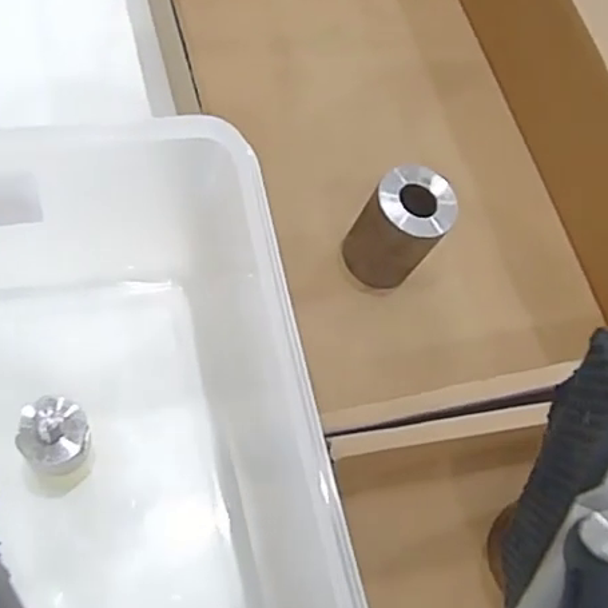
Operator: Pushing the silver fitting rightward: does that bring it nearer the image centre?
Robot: yes
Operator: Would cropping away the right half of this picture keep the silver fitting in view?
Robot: yes
